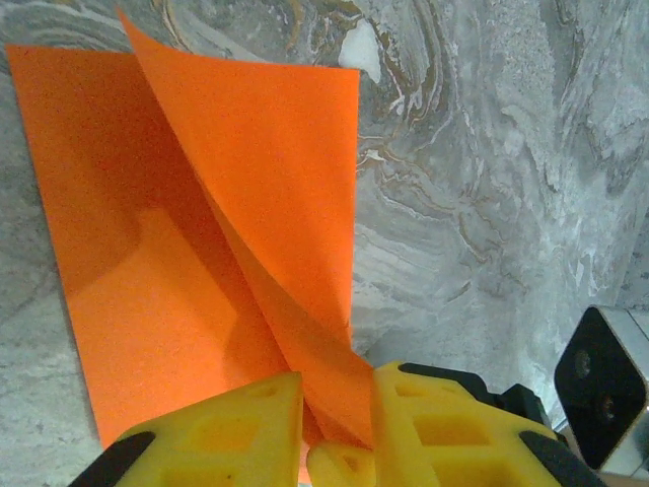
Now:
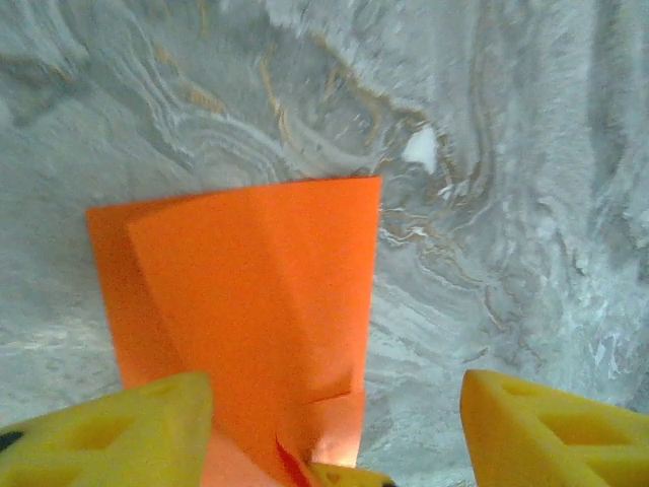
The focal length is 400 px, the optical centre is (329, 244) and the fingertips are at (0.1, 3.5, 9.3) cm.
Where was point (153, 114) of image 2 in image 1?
out of view
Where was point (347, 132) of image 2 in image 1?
[261, 31]
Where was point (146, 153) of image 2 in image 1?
out of view
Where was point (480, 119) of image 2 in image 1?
[424, 12]
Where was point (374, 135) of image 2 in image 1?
[298, 34]
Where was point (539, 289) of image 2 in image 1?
[515, 212]
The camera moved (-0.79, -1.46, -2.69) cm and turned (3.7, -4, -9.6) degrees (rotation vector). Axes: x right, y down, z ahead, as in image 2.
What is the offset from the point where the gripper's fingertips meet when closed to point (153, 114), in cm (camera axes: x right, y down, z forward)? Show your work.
In image 1: out of view, so can't triangulate
Estimated depth ~ 10.6 cm
Right of the camera = (x - centre x) * depth / focal length = (153 - 329) * 10.6 / 400 = -4.7 cm
Down from the camera = (y - centre y) * depth / focal length = (114 - 244) * 10.6 / 400 = -3.4 cm
From the fingertips = (right, down, depth) - fingertips = (-4.7, -3.4, 10.6) - (0.1, 3.5, 9.3) = (-4.8, -6.9, 1.3) cm
Between the fingers? no
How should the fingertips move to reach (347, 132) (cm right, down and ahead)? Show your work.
In image 1: (261, 31)
Lens distortion: small
With the camera's turn undone = (261, 31) rotated by (-3.7, 4, 9.6) degrees = (324, 59)
Shift in y = 59 - 132 = -73 px
Pixels from centre = 59 - 244 = -185 px
Depth = (focal length * move down - pixels from centre * move ahead) / shift = (400 * (-1.46) - (-185) * (-2.69)) / (-73) = (-584 - 497.65) / (-73) = -1081.65 / (-73) = 14.8 cm
Right of the camera = (x - centre x) * depth / focal length = (347 - 329) * 14.8 / 400 = 0.7 cm
Down from the camera = (y - centre y) * depth / focal length = (132 - 244) * 14.8 / 400 = -4.1 cm
From the fingertips = (right, down, depth) - fingertips = (0.7, -4.1, 14.8) - (0.1, 3.5, 9.3) = (0.6, -7.6, 5.5) cm
Between the fingers? no
